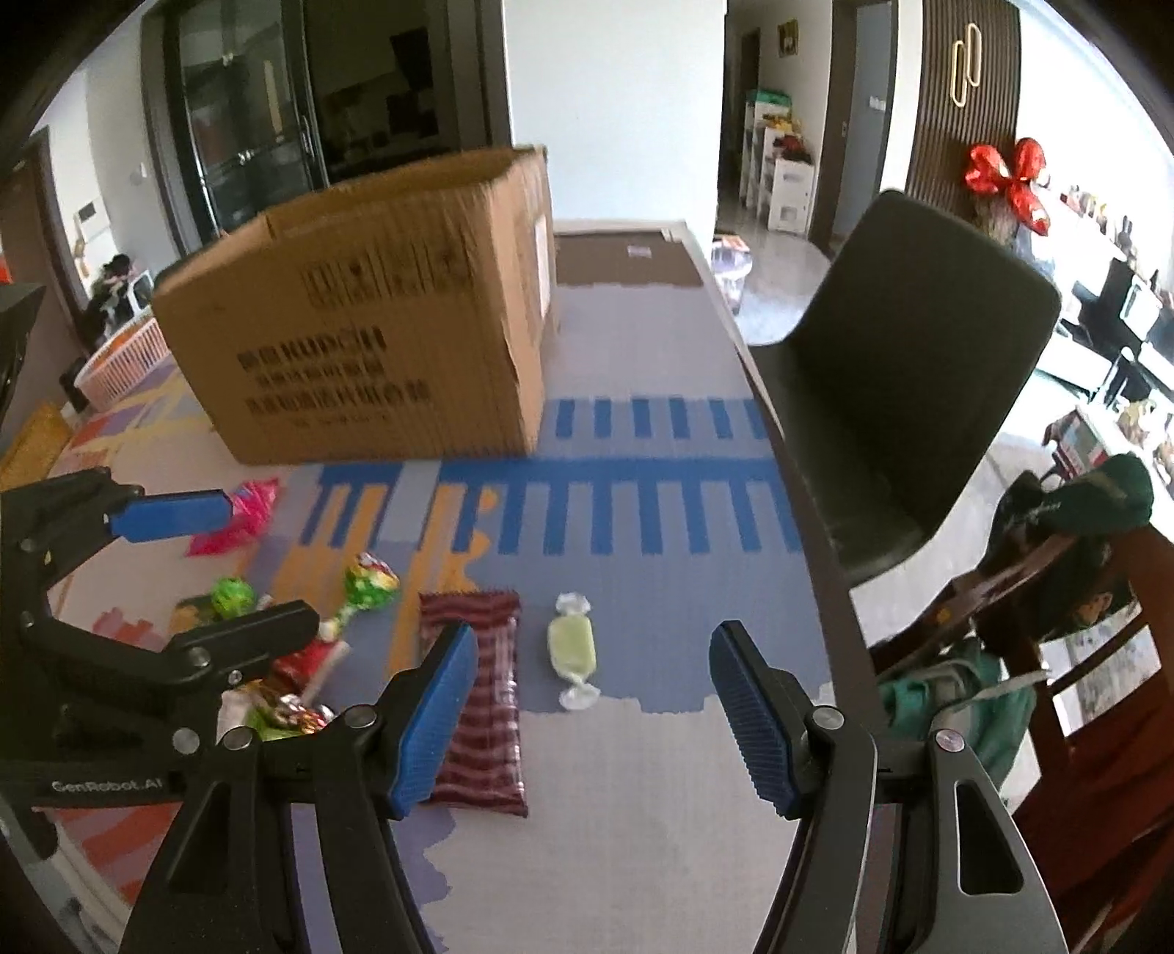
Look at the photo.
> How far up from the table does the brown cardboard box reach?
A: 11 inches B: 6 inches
B
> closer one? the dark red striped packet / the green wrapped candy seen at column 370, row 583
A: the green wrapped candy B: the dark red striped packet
B
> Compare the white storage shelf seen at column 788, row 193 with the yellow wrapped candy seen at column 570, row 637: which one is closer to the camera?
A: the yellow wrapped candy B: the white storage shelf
A
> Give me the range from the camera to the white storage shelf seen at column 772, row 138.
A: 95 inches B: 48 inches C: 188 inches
A
